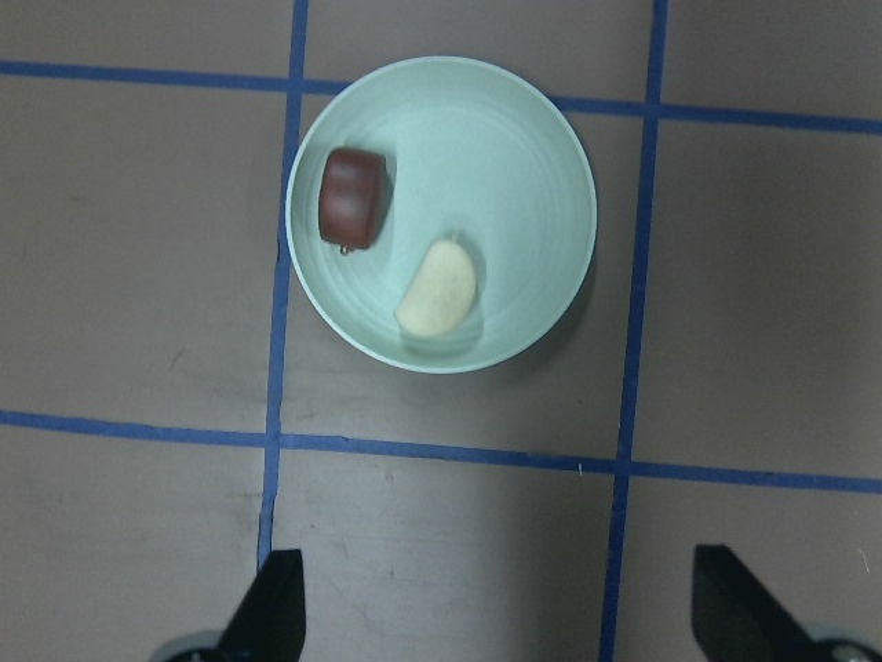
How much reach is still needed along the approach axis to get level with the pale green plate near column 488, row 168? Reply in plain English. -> Projected onto the approach axis, the distance from the fingertips to the pale green plate near column 488, row 168 comes to 284 millimetres.
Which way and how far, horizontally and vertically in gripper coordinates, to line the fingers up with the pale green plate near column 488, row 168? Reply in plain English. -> The sideways and vertical offset from the gripper's axis to the pale green plate near column 488, row 168 is 17 millimetres to the right and 139 millimetres up.
